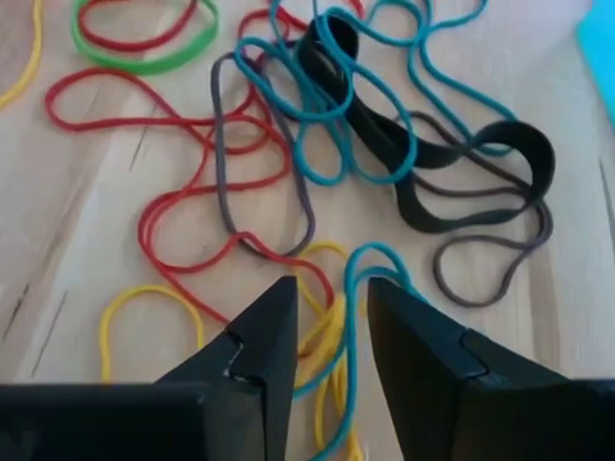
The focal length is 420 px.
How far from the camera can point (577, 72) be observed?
227mm

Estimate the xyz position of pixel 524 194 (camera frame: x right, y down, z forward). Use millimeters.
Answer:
(97, -16, 187)

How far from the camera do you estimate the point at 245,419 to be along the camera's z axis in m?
0.042

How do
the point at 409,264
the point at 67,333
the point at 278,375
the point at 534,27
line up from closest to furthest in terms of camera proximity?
1. the point at 278,375
2. the point at 67,333
3. the point at 409,264
4. the point at 534,27

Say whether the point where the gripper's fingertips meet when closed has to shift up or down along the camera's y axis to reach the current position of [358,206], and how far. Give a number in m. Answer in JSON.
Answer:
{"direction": "up", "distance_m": 0.028}

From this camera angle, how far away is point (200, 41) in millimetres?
185

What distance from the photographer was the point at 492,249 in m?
0.175

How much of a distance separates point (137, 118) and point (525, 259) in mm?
170

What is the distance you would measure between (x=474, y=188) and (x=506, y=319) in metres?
0.057

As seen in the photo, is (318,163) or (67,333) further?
(318,163)

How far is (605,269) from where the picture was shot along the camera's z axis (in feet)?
0.597

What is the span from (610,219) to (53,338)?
233mm

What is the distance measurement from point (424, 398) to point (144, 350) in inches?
3.80

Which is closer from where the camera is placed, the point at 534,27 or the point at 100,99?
the point at 100,99

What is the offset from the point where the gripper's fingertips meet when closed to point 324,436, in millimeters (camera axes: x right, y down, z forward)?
(-4, 49, 26)

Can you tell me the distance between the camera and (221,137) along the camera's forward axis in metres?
0.162

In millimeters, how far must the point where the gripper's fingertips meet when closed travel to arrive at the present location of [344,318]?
42

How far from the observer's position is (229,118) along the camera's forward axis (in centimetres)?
17.1

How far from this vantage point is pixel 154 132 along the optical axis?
0.166 meters

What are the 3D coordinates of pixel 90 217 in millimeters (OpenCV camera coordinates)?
(-78, -5, 148)

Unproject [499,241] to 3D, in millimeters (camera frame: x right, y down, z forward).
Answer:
(80, 5, 176)

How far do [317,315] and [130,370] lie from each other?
0.064 metres

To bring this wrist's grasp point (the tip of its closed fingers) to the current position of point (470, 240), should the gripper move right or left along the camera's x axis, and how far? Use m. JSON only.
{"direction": "right", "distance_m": 0.059}

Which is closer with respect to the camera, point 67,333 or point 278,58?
point 67,333

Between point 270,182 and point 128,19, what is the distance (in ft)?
0.332

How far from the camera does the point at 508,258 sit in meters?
0.175

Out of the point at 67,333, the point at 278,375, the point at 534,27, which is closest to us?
the point at 278,375
